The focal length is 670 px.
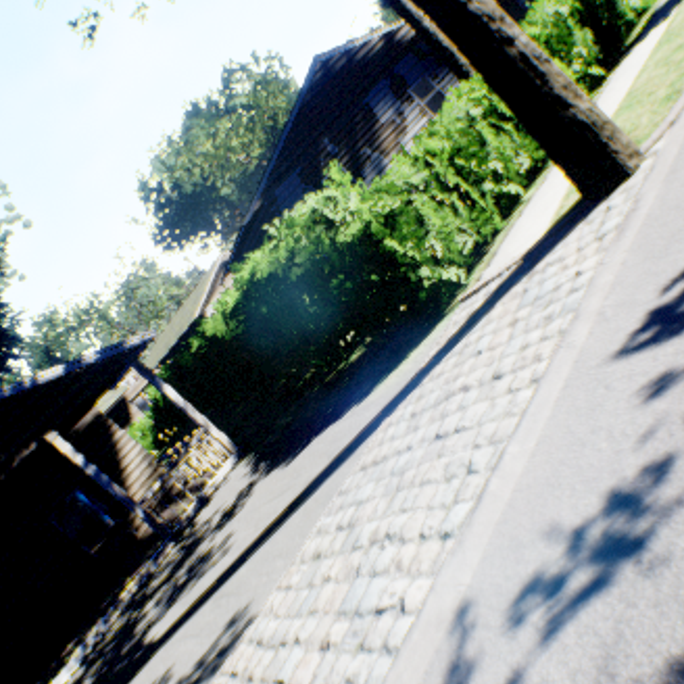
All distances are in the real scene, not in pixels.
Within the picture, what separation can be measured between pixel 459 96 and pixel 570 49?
3.34 metres

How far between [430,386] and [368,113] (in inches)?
760

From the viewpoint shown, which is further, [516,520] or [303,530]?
[303,530]

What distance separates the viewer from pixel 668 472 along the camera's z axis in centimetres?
395

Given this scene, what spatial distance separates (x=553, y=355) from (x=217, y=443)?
1150cm

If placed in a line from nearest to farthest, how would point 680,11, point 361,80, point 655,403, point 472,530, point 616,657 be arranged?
point 616,657, point 655,403, point 472,530, point 680,11, point 361,80

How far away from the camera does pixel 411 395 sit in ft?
29.7

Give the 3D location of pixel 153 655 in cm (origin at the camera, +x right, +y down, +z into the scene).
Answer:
(-272, 454, 953)

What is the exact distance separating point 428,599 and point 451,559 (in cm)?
35

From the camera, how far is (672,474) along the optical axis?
3.90 metres

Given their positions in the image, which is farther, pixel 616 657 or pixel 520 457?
pixel 520 457

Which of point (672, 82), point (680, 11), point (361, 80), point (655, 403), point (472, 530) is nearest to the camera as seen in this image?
point (655, 403)

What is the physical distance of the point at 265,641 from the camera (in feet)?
21.9

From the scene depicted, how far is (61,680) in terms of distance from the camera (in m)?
12.7

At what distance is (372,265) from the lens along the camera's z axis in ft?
36.1

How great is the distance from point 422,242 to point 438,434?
15.1ft

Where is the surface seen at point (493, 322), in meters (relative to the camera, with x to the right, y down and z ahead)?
(1.92, -0.24, 8.48)

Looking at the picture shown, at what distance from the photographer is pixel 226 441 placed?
52.6 ft

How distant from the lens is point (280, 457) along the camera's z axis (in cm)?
1274

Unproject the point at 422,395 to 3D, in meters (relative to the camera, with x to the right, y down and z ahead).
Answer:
(1.05, 0.70, 8.65)

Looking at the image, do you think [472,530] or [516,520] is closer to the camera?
[516,520]

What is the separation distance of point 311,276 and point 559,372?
6283mm

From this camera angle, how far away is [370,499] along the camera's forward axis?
7.28 m
